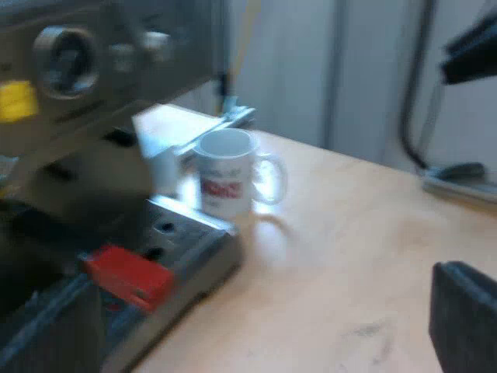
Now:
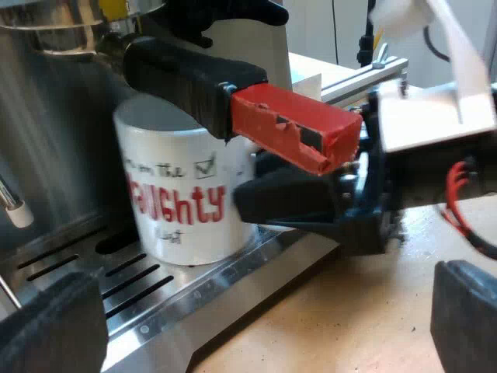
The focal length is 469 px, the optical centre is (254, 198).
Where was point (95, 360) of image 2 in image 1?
on the gripper
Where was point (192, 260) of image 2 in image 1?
hidden
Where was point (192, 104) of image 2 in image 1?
[63, 262]
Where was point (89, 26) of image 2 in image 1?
out of view
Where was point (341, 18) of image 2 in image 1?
hidden
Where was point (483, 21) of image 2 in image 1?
[323, 46]
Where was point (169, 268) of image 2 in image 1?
hidden
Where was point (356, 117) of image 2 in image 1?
[168, 274]
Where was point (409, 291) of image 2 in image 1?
[254, 325]
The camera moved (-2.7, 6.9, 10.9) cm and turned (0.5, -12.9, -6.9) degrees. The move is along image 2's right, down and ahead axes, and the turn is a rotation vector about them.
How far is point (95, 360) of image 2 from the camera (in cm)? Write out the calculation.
In image 1: it moves with the camera, so can't triangulate
Depth by eye ≈ 11.5 cm
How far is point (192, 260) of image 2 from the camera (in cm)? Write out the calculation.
In image 1: hidden, so can't triangulate
Depth by eye ≈ 30.4 cm
